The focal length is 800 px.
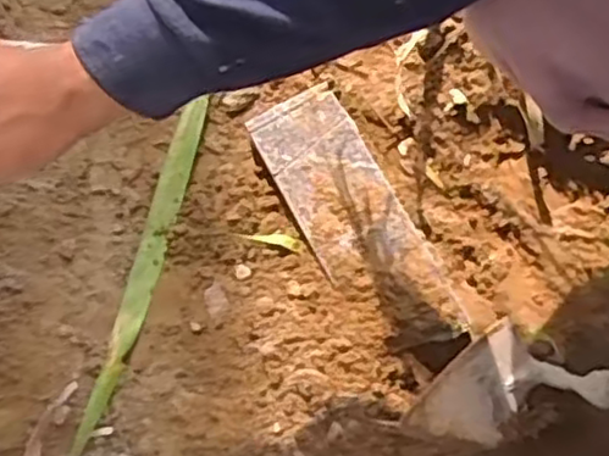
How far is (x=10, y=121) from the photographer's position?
34.6cm

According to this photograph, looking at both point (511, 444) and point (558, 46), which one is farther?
point (511, 444)

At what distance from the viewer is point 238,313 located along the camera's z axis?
574 mm

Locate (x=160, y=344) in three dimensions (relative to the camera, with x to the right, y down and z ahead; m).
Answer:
(-0.099, 0.079, 0.564)

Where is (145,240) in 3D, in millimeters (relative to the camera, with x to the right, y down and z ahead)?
(-115, 9, 585)

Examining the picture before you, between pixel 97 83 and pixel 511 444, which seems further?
pixel 511 444

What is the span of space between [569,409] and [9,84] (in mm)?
419

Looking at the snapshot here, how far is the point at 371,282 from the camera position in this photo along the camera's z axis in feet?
1.854

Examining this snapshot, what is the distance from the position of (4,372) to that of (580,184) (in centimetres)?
42.3

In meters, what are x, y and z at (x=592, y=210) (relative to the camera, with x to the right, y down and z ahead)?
(0.208, -0.014, 0.597)

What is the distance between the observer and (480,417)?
1.780 ft

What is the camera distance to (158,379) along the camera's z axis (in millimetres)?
553

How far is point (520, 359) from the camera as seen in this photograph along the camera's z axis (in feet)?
1.865

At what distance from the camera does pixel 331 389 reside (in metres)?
0.548

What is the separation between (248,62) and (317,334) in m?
0.251

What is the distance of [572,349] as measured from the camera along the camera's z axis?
1.928ft

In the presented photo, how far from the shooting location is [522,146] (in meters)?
0.597

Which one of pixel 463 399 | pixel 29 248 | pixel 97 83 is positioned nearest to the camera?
pixel 97 83

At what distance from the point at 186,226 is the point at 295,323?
109mm

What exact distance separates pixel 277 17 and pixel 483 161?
30.0 cm

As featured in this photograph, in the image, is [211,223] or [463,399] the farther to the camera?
[211,223]

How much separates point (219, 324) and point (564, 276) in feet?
0.819

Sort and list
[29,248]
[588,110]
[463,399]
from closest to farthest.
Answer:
1. [588,110]
2. [463,399]
3. [29,248]
